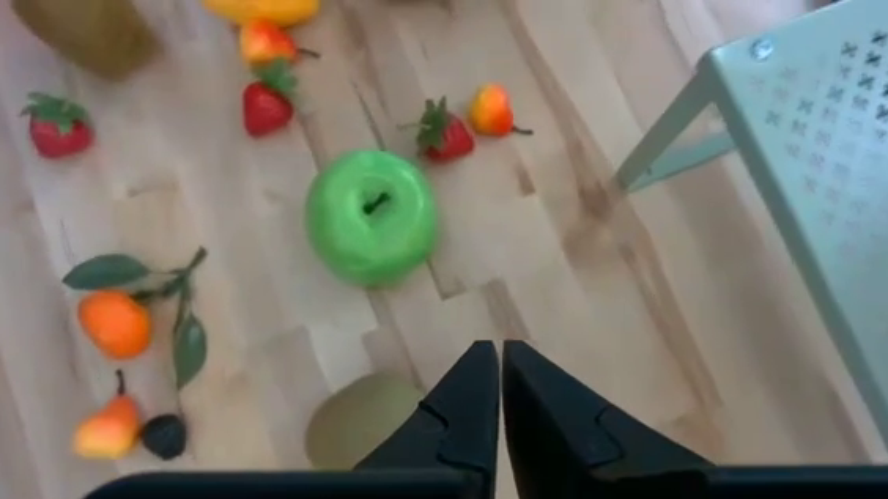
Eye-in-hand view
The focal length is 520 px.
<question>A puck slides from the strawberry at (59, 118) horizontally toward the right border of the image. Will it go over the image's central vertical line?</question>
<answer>Yes.</answer>
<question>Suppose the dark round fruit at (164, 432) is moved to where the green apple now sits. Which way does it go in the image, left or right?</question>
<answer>Right.</answer>
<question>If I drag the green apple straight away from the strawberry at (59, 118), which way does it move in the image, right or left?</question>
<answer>Right.</answer>
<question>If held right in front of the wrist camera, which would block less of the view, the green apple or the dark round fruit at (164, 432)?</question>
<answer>The dark round fruit.</answer>
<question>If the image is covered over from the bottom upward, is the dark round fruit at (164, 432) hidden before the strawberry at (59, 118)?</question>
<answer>Yes.</answer>
